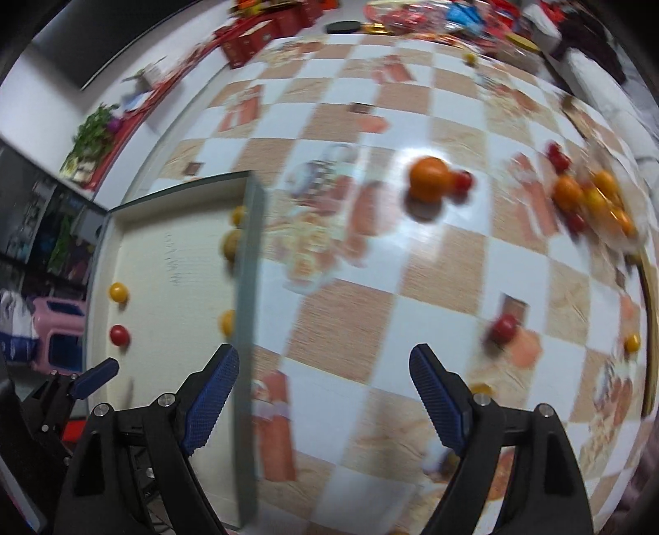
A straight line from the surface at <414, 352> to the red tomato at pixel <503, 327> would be 7.8 cm long.
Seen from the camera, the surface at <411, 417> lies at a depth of 14.7 cm.
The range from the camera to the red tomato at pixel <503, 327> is 13.3 cm.
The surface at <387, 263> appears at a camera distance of 17.9 cm.
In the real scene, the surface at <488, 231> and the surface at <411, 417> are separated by 15.3 cm, point to point.
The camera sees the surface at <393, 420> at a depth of 14.9 cm.
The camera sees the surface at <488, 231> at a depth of 16.9 cm.
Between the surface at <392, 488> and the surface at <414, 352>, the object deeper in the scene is the surface at <392, 488>.
